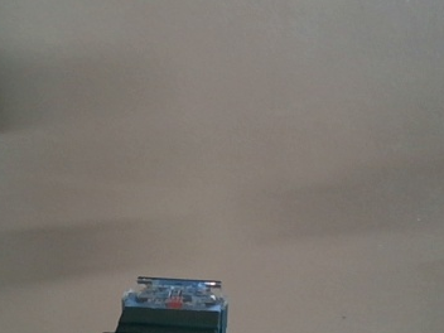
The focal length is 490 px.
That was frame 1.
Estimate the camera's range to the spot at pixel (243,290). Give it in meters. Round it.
It's 0.31 meters away.
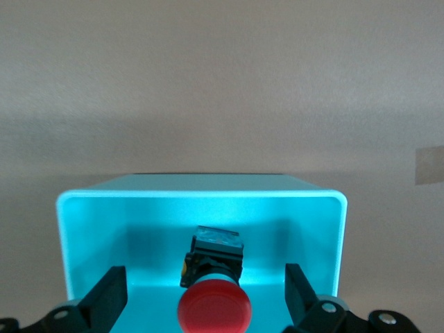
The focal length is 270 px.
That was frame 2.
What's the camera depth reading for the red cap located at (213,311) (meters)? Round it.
0.13 meters from the camera.
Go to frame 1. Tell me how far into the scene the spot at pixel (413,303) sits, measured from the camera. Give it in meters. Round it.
The depth is 0.33 meters.
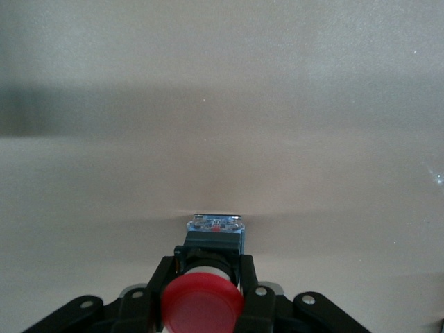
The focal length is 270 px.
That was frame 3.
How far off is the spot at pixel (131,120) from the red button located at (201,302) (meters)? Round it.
Looks like 0.11 meters.
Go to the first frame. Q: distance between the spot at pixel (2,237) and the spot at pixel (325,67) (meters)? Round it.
Somewhere around 0.21 meters.
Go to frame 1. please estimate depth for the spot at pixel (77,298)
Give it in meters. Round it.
Approximately 0.30 meters.
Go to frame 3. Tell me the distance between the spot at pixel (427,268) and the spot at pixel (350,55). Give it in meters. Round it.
It's about 0.18 meters.
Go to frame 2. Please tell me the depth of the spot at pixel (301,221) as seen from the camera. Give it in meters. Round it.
The camera is 0.19 meters from the spot at pixel (301,221).
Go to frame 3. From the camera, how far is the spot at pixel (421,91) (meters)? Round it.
The depth is 0.16 meters.
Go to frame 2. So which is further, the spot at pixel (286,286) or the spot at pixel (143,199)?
I'd go with the spot at pixel (143,199).
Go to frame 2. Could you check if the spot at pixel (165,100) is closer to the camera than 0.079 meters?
Nope
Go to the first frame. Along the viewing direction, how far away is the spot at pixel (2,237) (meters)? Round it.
The camera is 0.28 meters from the spot at pixel (2,237).
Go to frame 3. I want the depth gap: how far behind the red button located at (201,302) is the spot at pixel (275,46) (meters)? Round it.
Close to 0.04 meters.
